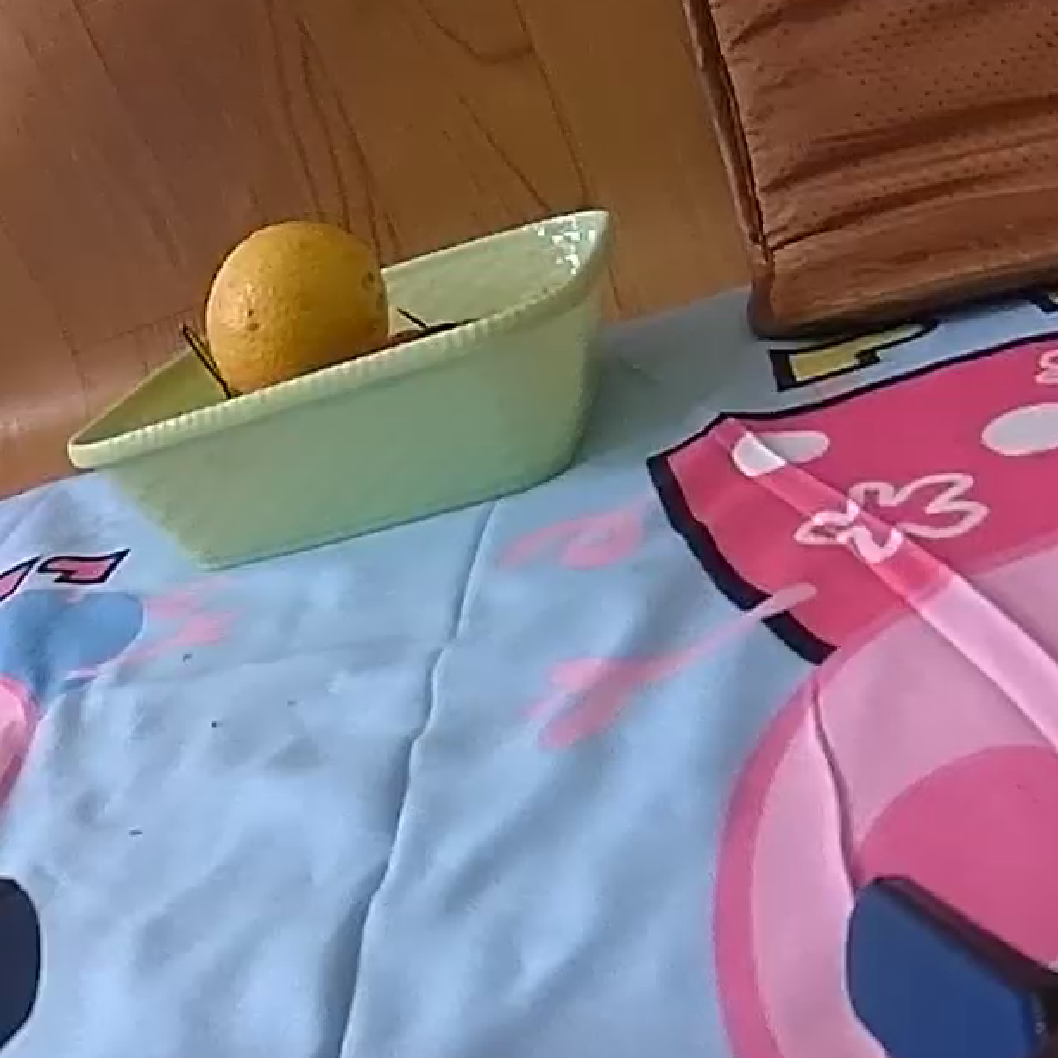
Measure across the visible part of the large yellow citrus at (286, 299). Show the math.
Physical span ≈ 6.1 cm
Opposite edges: (206, 325), (379, 270)
Span in the image = sqrt((379 - 206)^2 + (325 - 270)^2) = 182 px
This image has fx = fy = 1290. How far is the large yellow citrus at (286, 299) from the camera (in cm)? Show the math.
Depth = focal length * physical span / span in the image = 1290 * 6.1 / 182 = 43.2 cm
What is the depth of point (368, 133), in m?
0.552
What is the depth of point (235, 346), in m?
0.422
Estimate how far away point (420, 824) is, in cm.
24.4
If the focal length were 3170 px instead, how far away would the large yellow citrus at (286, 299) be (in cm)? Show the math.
Depth = focal length * physical span / span in the image = 3170 * 6.1 / 182 = 106.2 cm
